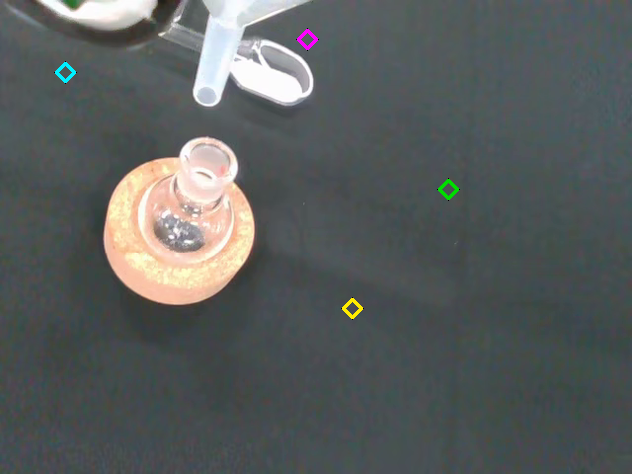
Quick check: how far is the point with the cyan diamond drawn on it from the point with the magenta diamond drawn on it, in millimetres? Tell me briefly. Roughly 174 mm in a straight line.
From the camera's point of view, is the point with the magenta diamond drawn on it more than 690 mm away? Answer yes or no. No
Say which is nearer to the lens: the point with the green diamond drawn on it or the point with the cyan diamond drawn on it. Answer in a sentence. That's the point with the cyan diamond drawn on it.
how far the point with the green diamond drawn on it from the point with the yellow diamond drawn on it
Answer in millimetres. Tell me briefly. roughly 130 mm
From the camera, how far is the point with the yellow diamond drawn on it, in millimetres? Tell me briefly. Around 382 mm.
